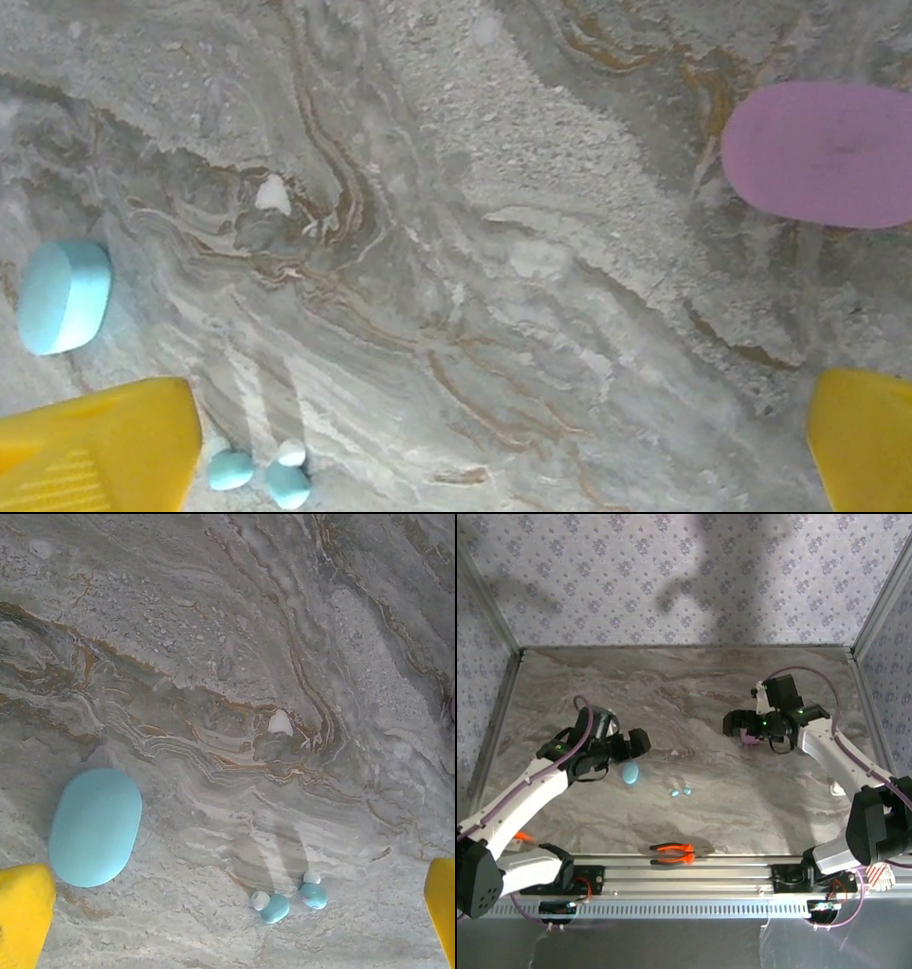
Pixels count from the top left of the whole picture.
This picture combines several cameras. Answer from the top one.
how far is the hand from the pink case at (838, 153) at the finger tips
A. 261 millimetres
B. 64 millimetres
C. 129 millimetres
C
